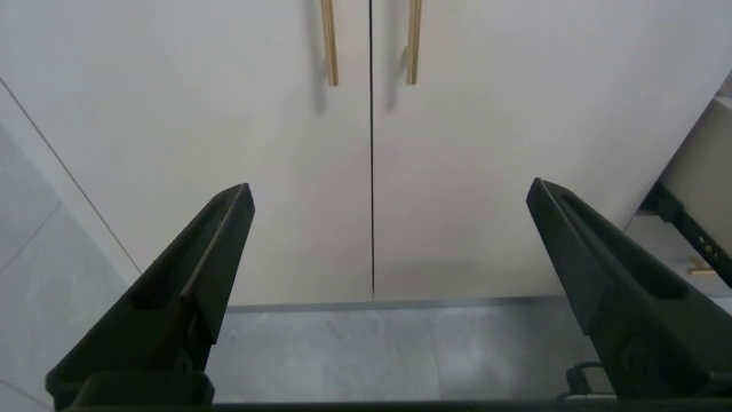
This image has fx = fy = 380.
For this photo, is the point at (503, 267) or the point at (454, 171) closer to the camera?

The point at (454, 171).

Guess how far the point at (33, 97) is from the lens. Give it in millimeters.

377 mm.

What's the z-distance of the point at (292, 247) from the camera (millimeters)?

529 mm.

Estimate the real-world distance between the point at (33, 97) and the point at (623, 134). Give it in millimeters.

622 mm.

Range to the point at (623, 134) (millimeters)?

410 mm.

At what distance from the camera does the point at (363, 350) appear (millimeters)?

680 mm.

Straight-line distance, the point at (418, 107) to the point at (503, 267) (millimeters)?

311 mm.

